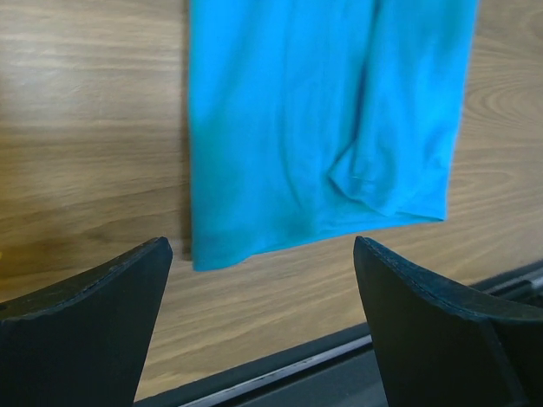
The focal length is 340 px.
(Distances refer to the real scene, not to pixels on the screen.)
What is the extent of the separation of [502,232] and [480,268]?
1.90 inches

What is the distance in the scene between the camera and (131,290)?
0.112 metres

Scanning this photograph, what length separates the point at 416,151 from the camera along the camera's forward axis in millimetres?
249

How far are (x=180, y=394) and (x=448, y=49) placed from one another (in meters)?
0.310

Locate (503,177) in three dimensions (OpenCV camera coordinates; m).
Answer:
(0.238, -0.026, 0.342)

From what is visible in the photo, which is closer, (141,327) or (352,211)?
(141,327)

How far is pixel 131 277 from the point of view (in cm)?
11.2

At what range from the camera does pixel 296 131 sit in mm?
212

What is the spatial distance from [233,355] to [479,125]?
0.287m

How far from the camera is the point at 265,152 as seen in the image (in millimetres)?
205

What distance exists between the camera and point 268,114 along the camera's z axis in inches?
7.91

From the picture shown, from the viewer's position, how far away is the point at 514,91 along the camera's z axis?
1.048 feet

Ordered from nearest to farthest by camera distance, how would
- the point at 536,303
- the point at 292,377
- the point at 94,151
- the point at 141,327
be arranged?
the point at 141,327, the point at 94,151, the point at 292,377, the point at 536,303

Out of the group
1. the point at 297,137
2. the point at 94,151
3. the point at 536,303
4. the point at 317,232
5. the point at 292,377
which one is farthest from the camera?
the point at 536,303

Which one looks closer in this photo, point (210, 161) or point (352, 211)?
point (210, 161)

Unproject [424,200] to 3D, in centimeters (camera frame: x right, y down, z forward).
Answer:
(12.4, -0.2, 27.3)

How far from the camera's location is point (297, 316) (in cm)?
25.1

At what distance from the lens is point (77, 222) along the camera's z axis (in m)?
0.169

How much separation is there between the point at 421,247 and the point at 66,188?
0.905ft

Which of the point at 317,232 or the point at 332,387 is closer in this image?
the point at 317,232

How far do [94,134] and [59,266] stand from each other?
0.068m

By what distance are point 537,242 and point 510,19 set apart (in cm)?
26.7

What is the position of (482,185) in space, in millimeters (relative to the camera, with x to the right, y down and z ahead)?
(207, -17, 328)
